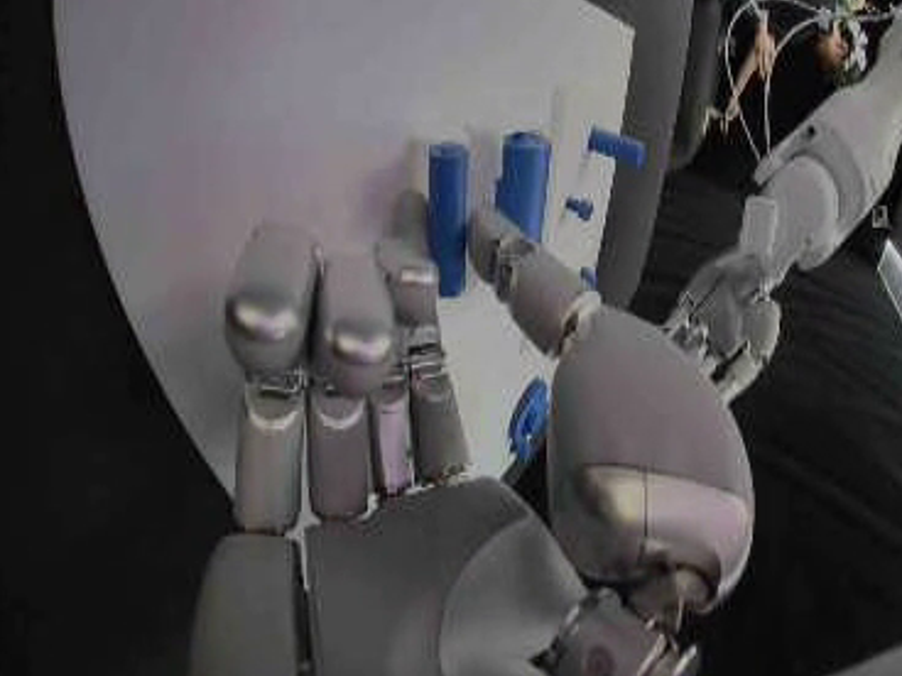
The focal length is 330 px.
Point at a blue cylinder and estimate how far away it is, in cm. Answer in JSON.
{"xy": [523, 182], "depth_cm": 14.6}
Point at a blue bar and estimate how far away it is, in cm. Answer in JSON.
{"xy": [628, 150], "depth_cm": 21.4}
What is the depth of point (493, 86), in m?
0.152
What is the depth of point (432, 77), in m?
0.125
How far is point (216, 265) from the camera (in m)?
0.086
